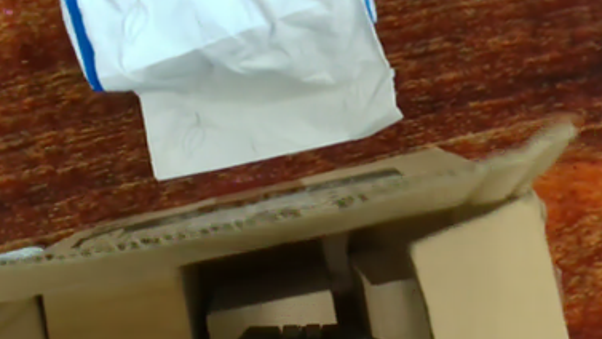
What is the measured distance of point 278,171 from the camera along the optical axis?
39.7 cm

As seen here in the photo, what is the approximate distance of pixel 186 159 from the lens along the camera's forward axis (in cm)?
39.2

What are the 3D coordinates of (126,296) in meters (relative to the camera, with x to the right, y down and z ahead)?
(-0.079, 0.057, 0.329)

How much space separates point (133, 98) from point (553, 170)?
0.24m

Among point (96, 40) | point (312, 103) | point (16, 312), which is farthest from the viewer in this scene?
point (312, 103)

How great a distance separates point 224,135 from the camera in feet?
1.28

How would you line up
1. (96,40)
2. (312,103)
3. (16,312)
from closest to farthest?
(16,312), (96,40), (312,103)

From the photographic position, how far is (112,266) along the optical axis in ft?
0.72

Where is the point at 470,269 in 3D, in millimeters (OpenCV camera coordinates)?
(57, 34, 245)

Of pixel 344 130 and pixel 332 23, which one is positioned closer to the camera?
pixel 332 23

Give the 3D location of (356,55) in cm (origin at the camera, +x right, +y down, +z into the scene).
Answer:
(2.8, -5.7, 36.0)

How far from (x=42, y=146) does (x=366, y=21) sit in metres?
0.18

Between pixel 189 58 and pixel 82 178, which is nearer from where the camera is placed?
pixel 189 58

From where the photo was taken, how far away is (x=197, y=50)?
0.34 metres

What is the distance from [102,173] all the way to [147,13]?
0.325ft

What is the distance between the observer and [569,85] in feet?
1.32

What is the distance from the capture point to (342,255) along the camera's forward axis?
1.302 feet

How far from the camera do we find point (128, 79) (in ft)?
1.13

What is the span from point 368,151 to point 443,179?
19.3 centimetres

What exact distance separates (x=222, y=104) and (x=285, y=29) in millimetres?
67

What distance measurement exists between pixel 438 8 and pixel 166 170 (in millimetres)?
172

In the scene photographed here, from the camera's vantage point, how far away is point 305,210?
199 mm
